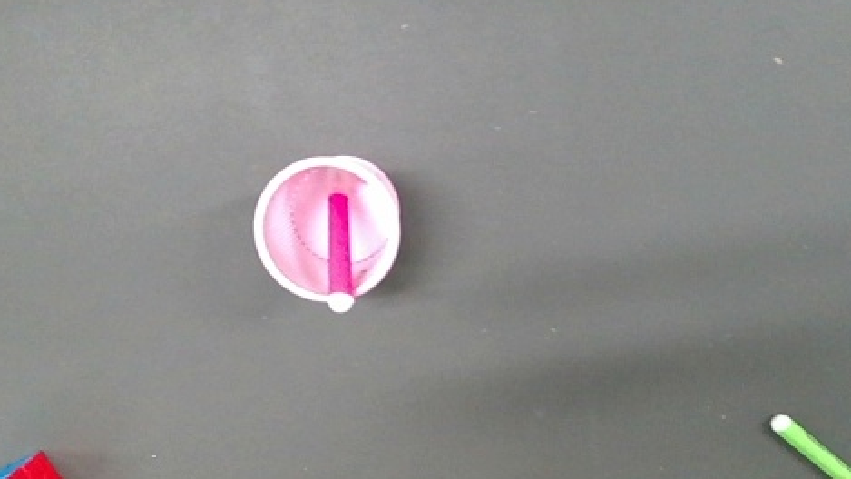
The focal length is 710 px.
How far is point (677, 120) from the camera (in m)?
0.503
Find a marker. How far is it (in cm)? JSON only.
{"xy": [784, 425], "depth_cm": 55.6}
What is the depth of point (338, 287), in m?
0.435
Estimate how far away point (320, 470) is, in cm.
59.1
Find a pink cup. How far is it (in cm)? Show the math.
Position in the image: (329, 211)
Edge pixels: (299, 294), (356, 158)
Apparent size = √((356 - 299)² + (294 - 158)²) = 147 px
Physical size ≈ 9.3 cm
Depth = focal length · physical size / apparent size = 710 · 9.3 / 147 = 44.9 cm
